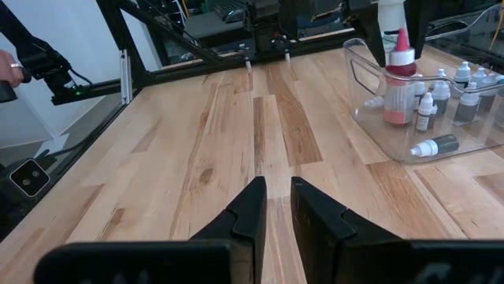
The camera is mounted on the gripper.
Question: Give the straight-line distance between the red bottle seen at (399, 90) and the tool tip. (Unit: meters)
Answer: 0.230m

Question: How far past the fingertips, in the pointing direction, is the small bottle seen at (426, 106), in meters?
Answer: 0.178m

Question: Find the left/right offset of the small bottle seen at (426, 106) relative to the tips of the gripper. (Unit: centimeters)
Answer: right 17.9cm

